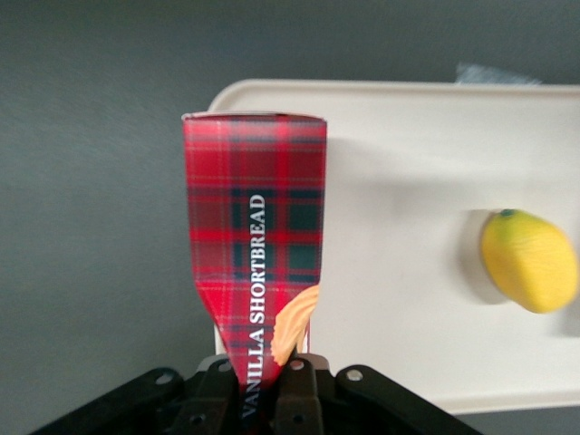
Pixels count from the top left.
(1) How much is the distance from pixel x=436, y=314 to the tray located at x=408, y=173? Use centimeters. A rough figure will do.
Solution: 12 cm
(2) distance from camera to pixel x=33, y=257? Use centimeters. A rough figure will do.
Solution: 26 cm
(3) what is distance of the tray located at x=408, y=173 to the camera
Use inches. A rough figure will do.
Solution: 11 in
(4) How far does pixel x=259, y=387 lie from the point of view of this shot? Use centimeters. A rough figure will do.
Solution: 11 cm
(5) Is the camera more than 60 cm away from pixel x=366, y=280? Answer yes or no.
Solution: no
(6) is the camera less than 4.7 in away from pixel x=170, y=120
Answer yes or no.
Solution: no
